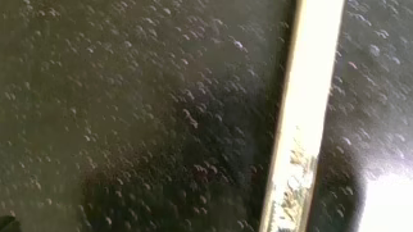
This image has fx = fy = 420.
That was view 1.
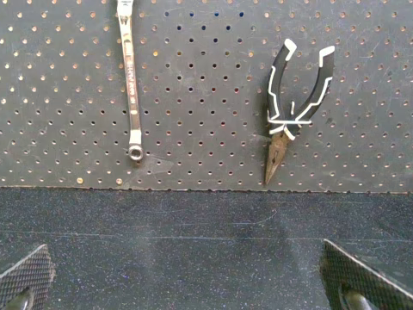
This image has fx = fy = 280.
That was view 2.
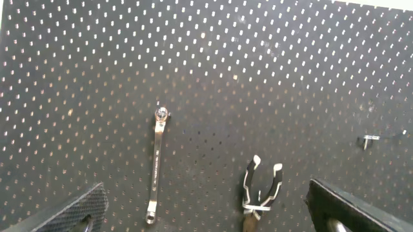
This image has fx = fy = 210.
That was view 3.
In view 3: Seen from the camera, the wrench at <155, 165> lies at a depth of 34.8 cm.
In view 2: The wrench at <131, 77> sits 29.6 cm from the camera.
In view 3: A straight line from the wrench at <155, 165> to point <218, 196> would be 12.2 cm long.
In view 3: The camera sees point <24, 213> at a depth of 35.2 cm.
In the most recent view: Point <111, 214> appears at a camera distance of 35.7 cm.
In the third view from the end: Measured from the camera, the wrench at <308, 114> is 11.8 cm away.
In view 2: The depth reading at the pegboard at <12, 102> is 30.5 cm.
